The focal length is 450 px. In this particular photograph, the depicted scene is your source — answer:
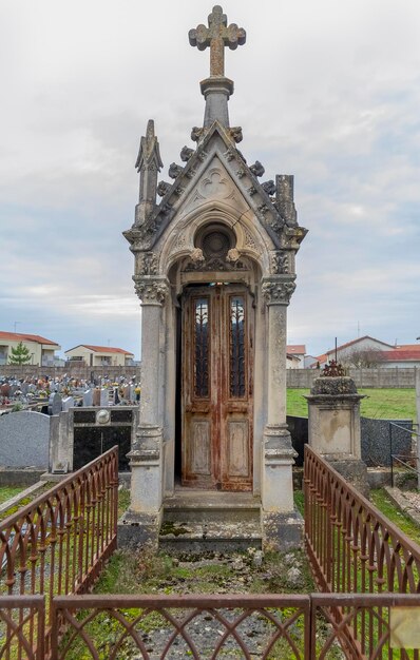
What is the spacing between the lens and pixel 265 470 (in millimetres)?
5148

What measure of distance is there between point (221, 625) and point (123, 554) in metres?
1.57

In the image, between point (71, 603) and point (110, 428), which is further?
point (110, 428)

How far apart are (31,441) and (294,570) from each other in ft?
20.6

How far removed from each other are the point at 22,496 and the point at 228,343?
4204 mm

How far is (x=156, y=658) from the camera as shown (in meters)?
3.14

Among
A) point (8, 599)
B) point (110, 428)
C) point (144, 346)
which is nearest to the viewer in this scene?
point (8, 599)

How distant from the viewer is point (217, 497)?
5773 millimetres

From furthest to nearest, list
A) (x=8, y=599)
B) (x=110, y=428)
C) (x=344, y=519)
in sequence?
(x=110, y=428) → (x=344, y=519) → (x=8, y=599)

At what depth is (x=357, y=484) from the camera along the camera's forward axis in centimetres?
759

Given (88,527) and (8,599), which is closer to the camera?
(8,599)

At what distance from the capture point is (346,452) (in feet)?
25.8

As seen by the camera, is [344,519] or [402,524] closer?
[344,519]

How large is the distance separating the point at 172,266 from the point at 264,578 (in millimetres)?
3760

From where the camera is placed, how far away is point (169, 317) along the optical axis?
19.6 feet

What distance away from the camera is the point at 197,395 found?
6.23 m

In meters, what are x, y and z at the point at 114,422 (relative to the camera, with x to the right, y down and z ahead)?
(-1.78, 1.73, 8.49)

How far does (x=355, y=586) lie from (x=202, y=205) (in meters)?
4.24

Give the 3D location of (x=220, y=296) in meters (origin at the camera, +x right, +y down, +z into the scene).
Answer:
(0.14, -0.46, 6.27)

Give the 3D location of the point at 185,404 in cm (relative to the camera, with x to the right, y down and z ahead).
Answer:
(-34, 102, 622)

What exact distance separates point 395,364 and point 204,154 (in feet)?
232

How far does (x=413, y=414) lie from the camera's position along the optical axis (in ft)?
55.2

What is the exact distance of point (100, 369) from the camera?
1813 inches
